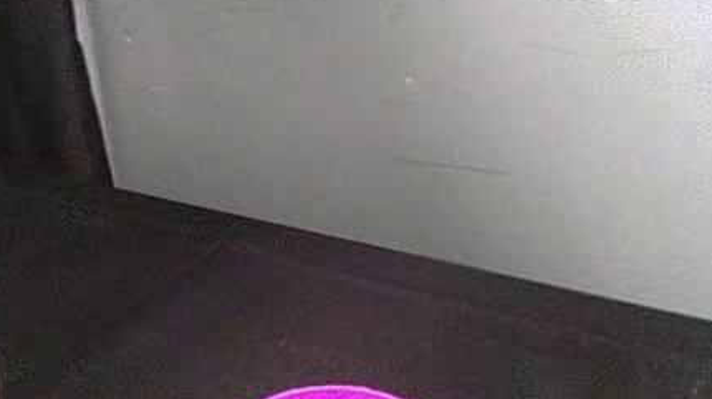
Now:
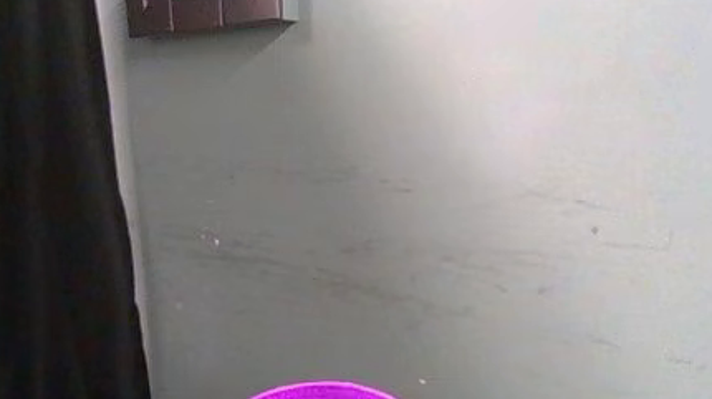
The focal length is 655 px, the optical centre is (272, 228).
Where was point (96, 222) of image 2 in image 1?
out of view
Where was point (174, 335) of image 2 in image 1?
[127, 78]
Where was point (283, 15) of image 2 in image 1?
out of view
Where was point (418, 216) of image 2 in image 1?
out of view
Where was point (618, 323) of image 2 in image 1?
out of view
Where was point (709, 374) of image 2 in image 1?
out of view
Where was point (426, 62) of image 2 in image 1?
out of view
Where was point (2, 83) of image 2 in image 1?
out of view
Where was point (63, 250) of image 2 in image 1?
out of view
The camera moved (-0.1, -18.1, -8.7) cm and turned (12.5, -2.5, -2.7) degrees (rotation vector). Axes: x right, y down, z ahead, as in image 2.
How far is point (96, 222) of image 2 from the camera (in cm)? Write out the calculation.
Match in image 1: out of view, so can't triangulate
Depth ~ 92.7 cm
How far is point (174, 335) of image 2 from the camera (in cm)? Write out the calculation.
Match in image 1: (127, 78)
Lens distortion: small
Corrected for the turn = (127, 78) rotated by (-12.5, 2.5, 2.7) degrees = (164, 218)
Disparity in y = 218 - 335 = -117 px
Pixels from centre = 218 - 228 = -10 px
Depth = (focal length * move down - pixels from centre * move ahead) / disparity = (655 * (-18.1) - (-10) * (-8.7)) / (-117) = (-11855.5 - 87) / (-117) = -11942.5 / (-117) = 102.1 cm
